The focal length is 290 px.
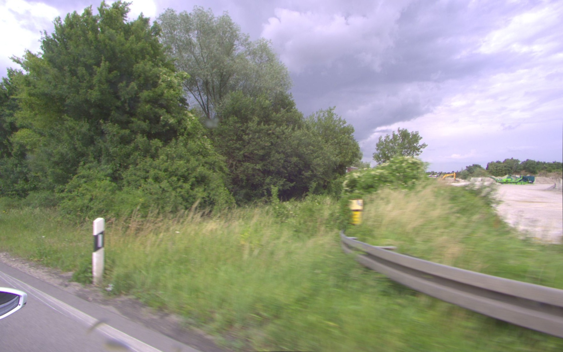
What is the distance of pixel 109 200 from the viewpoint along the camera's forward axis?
9.23 metres

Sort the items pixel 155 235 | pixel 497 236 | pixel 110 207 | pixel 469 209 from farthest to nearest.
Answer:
pixel 110 207 > pixel 155 235 > pixel 469 209 > pixel 497 236

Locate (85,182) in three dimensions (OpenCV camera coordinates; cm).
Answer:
(-766, 5, 1123)

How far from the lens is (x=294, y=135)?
18336 millimetres

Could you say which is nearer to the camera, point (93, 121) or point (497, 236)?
point (497, 236)

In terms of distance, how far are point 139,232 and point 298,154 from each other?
1378 cm

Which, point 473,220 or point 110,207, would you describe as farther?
point 110,207

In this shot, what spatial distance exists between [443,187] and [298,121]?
645 inches

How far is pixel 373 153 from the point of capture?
4437 centimetres

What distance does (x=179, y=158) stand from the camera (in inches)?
471

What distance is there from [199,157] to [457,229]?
10.6 m

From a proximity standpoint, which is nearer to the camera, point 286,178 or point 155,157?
point 155,157

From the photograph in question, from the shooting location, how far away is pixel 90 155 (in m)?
11.1

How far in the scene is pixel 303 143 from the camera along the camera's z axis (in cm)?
1923

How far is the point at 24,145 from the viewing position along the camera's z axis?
1805cm

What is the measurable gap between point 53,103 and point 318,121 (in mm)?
21155

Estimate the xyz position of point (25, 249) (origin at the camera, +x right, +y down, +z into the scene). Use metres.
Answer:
(-5.58, 1.43, 6.26)

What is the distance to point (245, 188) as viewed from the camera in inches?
781

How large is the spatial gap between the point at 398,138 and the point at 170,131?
38.0m

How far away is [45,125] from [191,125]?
29.9 feet

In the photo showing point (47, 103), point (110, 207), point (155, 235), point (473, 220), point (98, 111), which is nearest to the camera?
point (473, 220)

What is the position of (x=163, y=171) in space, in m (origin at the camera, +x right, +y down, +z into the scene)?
(-4.53, -0.36, 11.03)

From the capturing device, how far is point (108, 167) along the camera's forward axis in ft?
38.0
